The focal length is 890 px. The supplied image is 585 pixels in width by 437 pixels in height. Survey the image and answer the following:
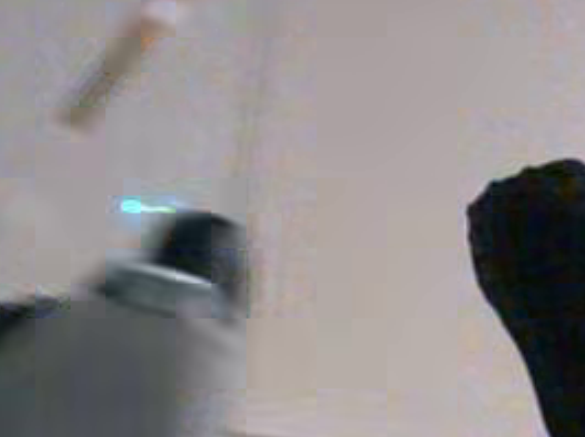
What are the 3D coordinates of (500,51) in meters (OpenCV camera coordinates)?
(0.138, -0.113, 0.604)

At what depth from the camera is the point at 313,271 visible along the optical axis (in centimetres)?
60.4

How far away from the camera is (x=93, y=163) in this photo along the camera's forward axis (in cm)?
60.4

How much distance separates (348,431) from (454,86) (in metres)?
0.240

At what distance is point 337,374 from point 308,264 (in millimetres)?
74

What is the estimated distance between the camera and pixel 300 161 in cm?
60.5

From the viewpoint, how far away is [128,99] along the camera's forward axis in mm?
604

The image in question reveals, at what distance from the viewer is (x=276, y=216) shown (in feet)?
1.982

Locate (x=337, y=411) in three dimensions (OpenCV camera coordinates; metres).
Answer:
(0.027, 0.127, 0.603)

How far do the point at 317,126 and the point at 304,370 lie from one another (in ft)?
0.538

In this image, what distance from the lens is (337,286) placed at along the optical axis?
0.604 metres

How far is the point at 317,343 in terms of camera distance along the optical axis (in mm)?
603

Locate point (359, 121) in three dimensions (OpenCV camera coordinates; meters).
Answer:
(0.044, -0.066, 0.604)

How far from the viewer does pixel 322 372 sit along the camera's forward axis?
23.74 inches

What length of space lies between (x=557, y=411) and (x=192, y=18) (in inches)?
21.45

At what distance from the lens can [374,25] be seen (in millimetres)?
603
